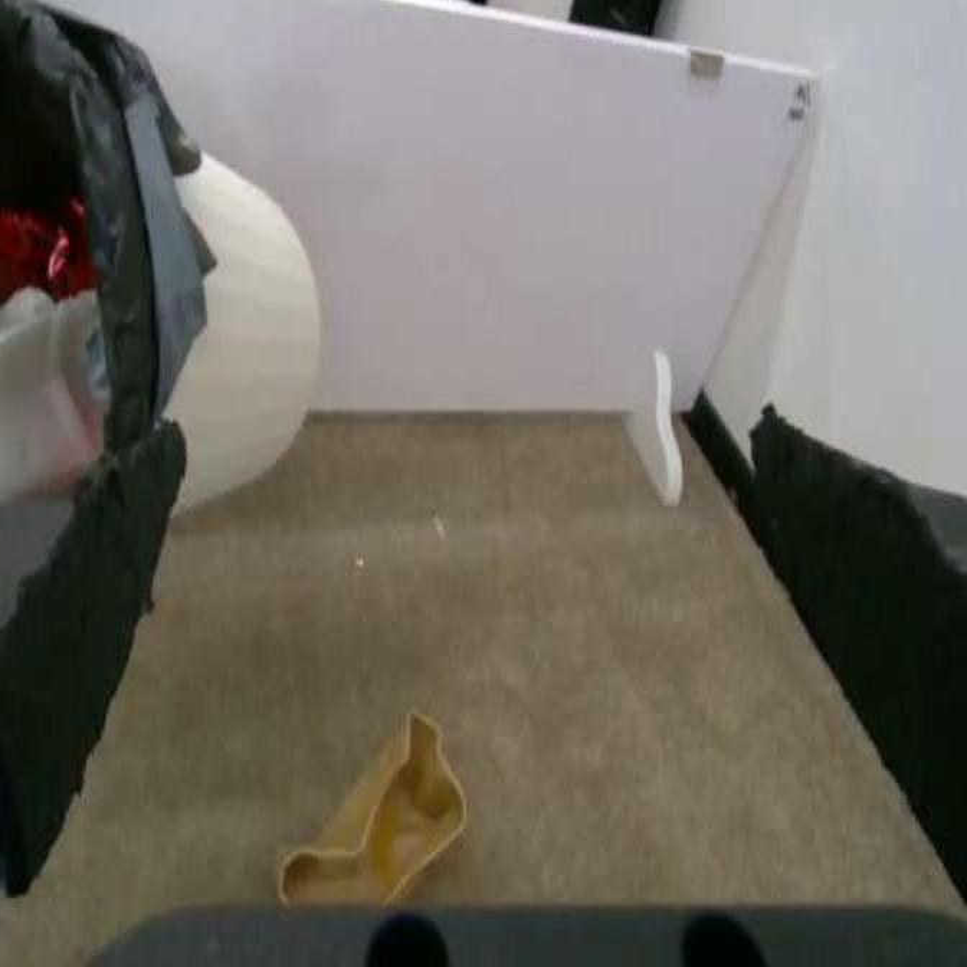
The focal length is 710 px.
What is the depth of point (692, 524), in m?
0.954
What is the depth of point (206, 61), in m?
0.681
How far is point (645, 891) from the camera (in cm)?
63.8
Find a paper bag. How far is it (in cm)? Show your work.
Position in the image: (379, 822)
Opposite edges: (344, 799), (425, 870)
Size in the image = sqrt((425 - 344)^2 + (870 - 799)^2) = 108 px
True size ≈ 9.3 cm
Distance from the camera = focal length * true size / size in the image = 710 * 9.3 / 108 = 61.1 cm
